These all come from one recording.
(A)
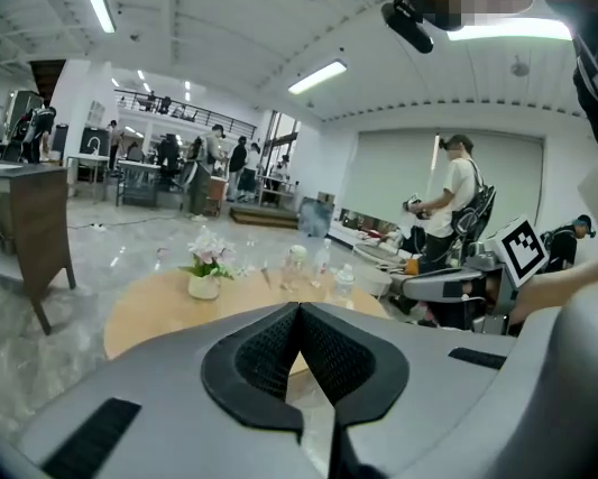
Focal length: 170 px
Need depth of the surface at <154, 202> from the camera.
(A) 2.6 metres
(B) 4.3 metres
A
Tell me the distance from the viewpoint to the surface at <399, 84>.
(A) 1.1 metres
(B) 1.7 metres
B
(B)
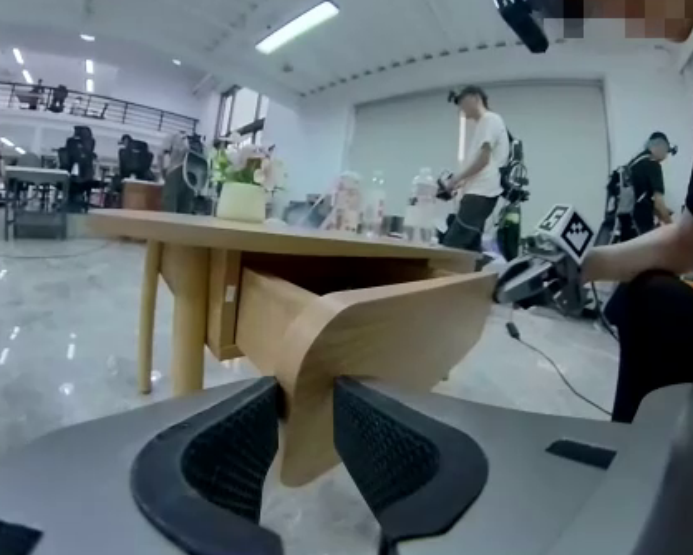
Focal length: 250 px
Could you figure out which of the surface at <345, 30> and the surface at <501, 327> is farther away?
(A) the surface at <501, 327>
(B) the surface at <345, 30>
B
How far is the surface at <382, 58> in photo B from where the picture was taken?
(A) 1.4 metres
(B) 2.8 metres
B
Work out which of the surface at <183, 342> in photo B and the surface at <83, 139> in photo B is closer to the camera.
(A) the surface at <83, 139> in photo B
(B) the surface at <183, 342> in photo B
B
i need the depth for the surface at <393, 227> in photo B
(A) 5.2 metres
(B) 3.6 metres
B
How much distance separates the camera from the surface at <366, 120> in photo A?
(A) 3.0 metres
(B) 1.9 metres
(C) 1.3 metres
A
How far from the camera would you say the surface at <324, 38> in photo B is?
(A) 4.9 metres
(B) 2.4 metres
B
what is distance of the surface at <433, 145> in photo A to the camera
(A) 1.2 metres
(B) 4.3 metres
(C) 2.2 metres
C
